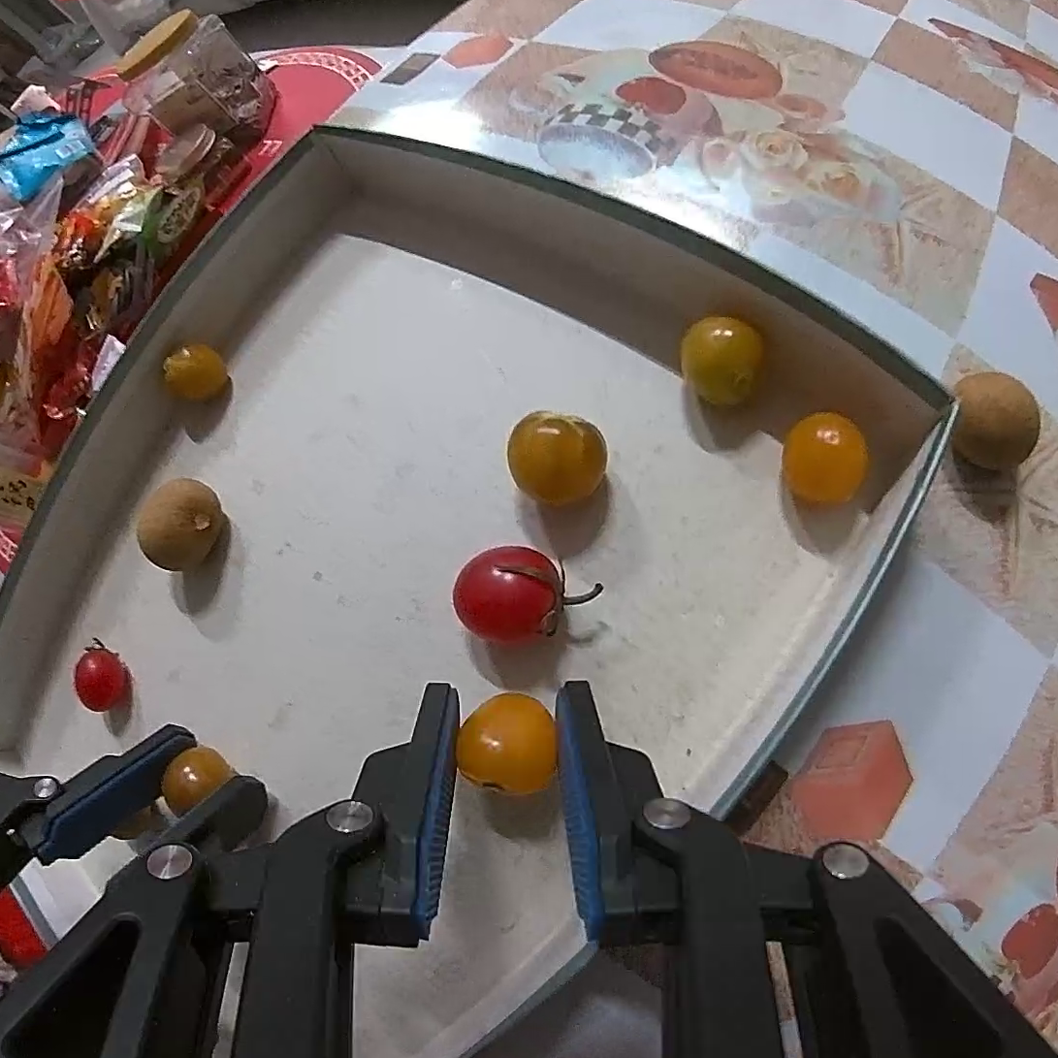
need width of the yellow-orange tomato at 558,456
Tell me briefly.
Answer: Close to 2.3cm.
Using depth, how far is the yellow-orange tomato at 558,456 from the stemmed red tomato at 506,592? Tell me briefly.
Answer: About 3.1cm apart.
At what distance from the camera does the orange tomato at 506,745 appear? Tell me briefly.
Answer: It's roughly 11.6cm from the lens.
